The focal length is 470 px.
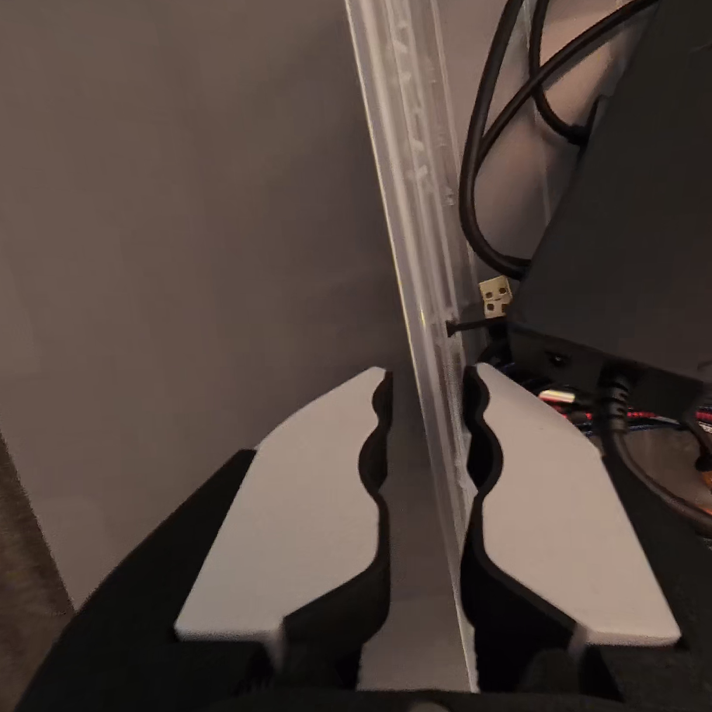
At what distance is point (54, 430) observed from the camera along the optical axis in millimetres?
267

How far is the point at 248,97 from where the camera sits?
21.8cm

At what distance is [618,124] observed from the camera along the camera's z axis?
0.117 meters

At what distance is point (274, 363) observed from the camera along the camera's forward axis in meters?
0.235

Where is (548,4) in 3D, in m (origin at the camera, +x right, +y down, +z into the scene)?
(0.073, -0.128, 0.178)

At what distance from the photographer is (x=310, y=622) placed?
63 millimetres

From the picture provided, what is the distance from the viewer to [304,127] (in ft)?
0.704

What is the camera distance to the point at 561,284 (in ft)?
0.331

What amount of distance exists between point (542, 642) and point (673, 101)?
13.2 cm

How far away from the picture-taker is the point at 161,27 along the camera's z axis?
222mm

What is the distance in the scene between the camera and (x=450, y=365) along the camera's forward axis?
0.434 ft

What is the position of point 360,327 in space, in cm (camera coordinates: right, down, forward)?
(0.5, -1.1, 22.2)

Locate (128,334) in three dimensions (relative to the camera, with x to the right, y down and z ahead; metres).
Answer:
(-0.104, -0.007, 0.249)
